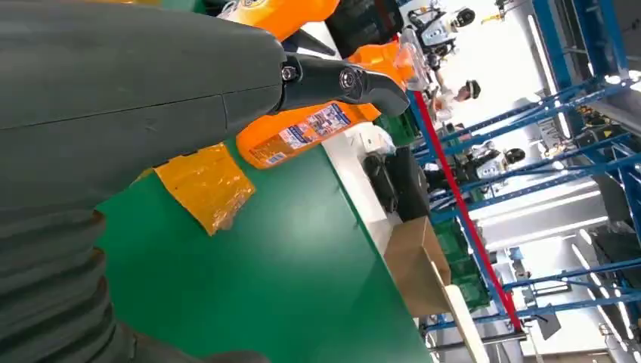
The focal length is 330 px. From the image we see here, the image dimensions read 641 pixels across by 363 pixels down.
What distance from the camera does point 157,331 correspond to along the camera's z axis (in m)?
0.321
